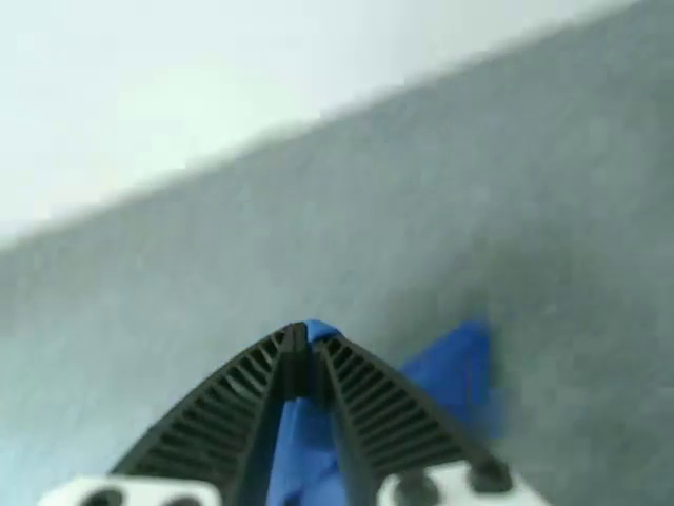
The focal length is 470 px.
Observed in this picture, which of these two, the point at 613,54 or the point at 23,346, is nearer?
the point at 613,54

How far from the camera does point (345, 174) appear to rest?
0.432m

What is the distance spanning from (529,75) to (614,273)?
186 mm

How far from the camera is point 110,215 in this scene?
0.511 metres

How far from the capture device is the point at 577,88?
0.389 metres

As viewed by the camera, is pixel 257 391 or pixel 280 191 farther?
pixel 280 191

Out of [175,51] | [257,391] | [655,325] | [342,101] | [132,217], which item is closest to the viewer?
[257,391]

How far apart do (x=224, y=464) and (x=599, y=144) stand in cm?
37.9

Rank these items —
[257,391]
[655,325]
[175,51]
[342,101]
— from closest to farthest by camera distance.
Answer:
[257,391], [655,325], [175,51], [342,101]

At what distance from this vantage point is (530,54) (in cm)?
41.5

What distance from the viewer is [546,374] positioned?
0.317m

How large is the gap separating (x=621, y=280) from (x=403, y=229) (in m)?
0.159

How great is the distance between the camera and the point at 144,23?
36.3 cm

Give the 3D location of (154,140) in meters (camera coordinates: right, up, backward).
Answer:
(-0.174, 0.110, -0.460)

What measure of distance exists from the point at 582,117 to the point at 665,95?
5.9 cm

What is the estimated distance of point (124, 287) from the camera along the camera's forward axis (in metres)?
0.464

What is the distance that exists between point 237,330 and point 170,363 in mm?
67

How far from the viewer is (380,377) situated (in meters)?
0.108

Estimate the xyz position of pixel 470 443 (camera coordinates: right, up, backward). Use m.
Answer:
(0.024, -0.033, -0.085)

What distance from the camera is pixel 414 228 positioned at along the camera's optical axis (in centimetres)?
39.0

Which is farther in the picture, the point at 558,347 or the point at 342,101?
the point at 342,101

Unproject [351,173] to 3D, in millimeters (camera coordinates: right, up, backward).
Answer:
(15, 74, -430)

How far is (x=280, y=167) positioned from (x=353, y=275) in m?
0.141
